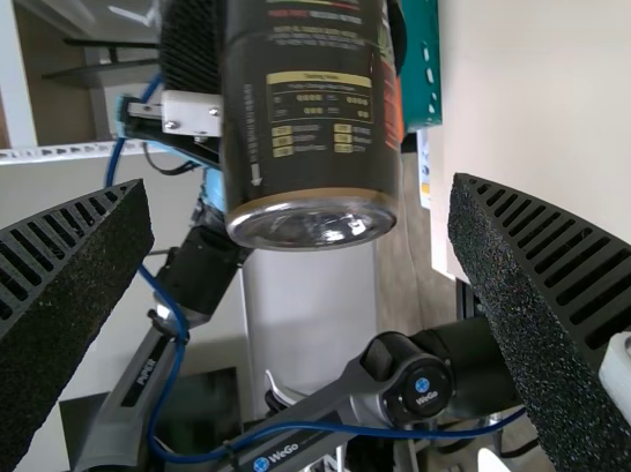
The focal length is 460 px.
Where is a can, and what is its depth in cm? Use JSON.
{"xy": [311, 142], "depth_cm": 14.4}
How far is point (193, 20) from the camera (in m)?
0.205
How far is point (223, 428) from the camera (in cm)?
250.4
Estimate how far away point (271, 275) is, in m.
2.680
